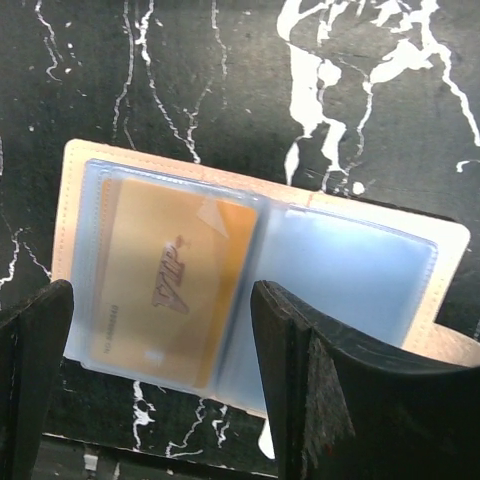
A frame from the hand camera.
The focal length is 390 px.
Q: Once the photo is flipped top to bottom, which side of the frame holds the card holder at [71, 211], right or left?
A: left
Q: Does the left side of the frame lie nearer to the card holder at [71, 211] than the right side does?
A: yes
